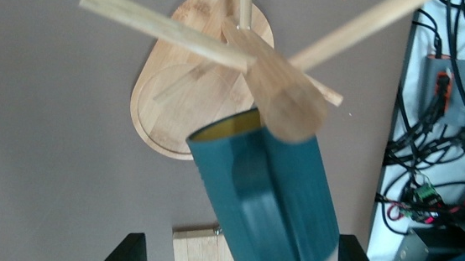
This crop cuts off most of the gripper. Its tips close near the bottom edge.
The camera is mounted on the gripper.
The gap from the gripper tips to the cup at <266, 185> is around 1.6 in.
